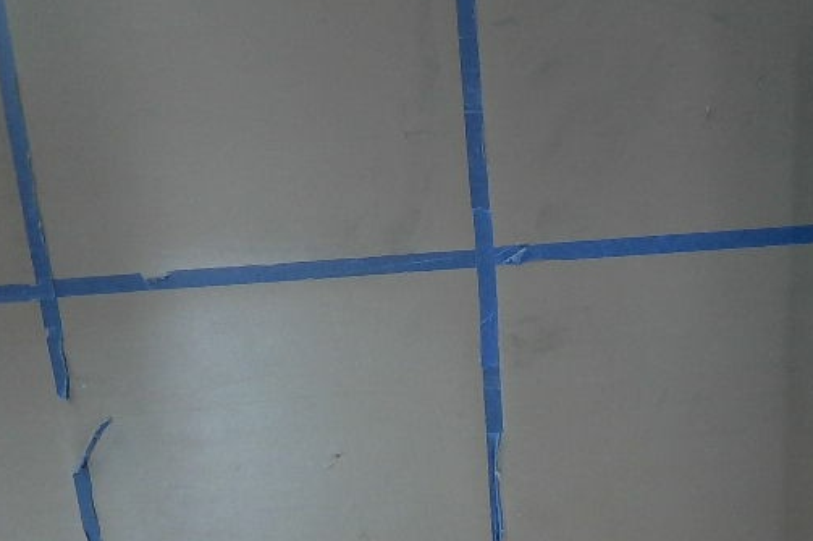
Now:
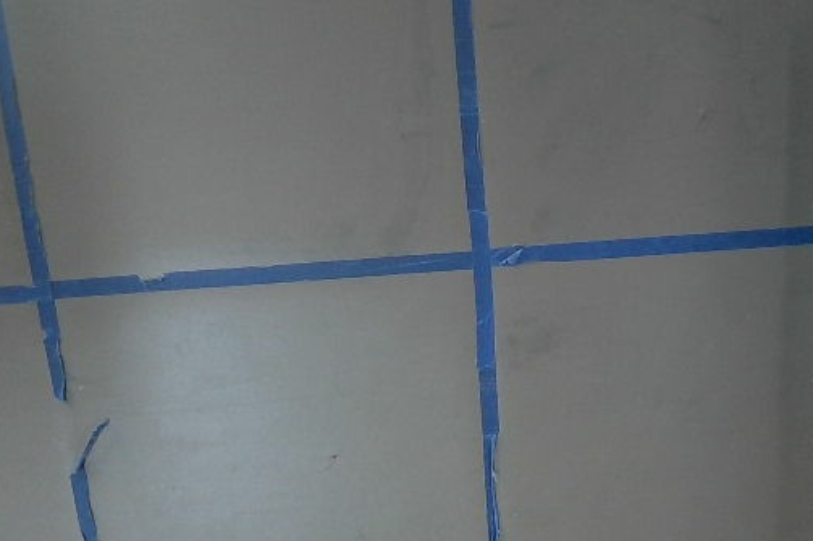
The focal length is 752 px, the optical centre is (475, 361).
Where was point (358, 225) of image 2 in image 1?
[361, 223]
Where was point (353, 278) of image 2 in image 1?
[356, 277]
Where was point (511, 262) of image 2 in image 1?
[515, 260]
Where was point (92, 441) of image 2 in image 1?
[95, 440]
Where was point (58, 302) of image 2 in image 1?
[61, 300]
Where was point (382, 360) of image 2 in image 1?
[385, 359]
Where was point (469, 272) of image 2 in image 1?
[472, 270]
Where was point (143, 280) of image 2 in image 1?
[145, 278]
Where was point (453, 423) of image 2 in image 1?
[456, 423]
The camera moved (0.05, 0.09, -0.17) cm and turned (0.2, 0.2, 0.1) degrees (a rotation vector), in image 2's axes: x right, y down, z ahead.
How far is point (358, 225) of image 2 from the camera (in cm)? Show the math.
In image 1: (361, 223)
Lens distortion: small
Corrected for the turn = (361, 223) rotated by (-0.2, -0.2, -0.1) degrees = (358, 226)
Parallax in y = 226 - 225 = 1 px, too small to triangulate
Depth by eye ≈ 41.2 cm
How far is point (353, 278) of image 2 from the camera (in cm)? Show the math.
In image 1: (356, 277)
Lens distortion: small
Corrected for the turn = (356, 277) rotated by (-0.2, -0.2, -0.1) degrees = (353, 280)
Parallax in y = 280 - 278 = 2 px, too small to triangulate
Depth by eye ≈ 41.9 cm
